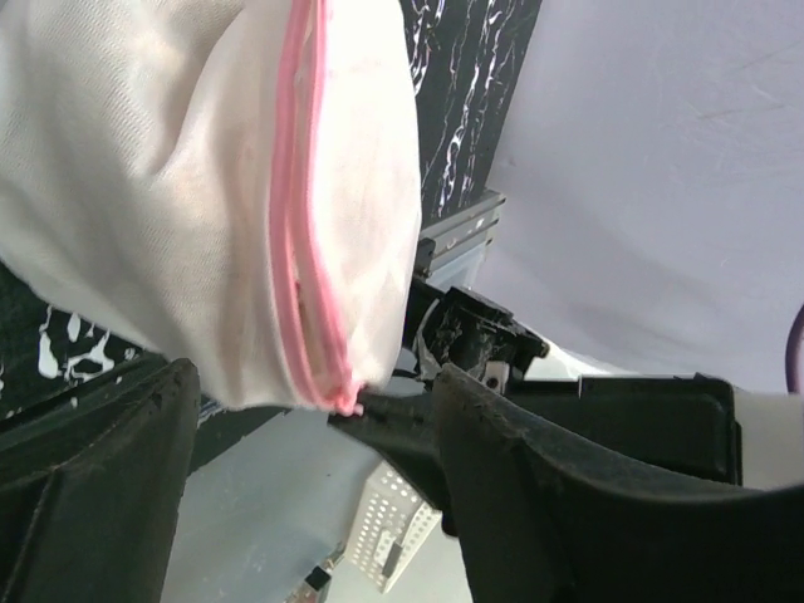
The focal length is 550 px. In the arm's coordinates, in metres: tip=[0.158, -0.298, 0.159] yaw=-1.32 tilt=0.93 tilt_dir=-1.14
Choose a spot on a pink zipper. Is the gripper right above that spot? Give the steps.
Pink zipper: at (318, 361)
Going straight down, the gripper lands at: (270, 346)
Error right in the picture ≈ 0.007 m
Error up in the picture ≈ -0.004 m
Picture right, in the arm's axes = (cos(yaw), sin(yaw)) = (cos(-1.32), sin(-1.32)) = (0.248, -0.969)
Picture up, in the arm's axes = (-sin(yaw), cos(yaw)) = (0.969, 0.248)
Move = error right · picture right + error up · picture up = 0.007 · (0.248, -0.969) + (-0.004) · (0.969, 0.248) = (-0.002, -0.008) m
New position = tip + move = (0.158, -0.298) + (-0.002, -0.008) = (0.156, -0.306) m
Length of the move = √((-0.002)² + (-0.008)²) = 0.008 m
Lined up (within 0.02 m)? 0.008 < 0.02, so yes
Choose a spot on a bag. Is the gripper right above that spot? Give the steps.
Bag: at (192, 163)
Going straight down, the gripper lands at: (270, 346)
Error right in the picture ≈ 0.003 m
Error up in the picture ≈ 0.049 m
Picture right, in the arm's axes = (cos(yaw), sin(yaw)) = (cos(-1.32), sin(-1.32)) = (0.248, -0.969)
Picture up, in the arm's axes = (-sin(yaw), cos(yaw)) = (0.969, 0.248)
Move = error right · picture right + error up · picture up = 0.003 · (0.248, -0.969) + 0.049 · (0.969, 0.248) = (0.048, 0.009) m
New position = tip + move = (0.158, -0.298) + (0.048, 0.009) = (0.206, -0.289) m
Length of the move = √(0.048² + 0.009²) = 0.049 m
Lined up (within 0.02 m)? 0.049 ≥ 0.02, so no
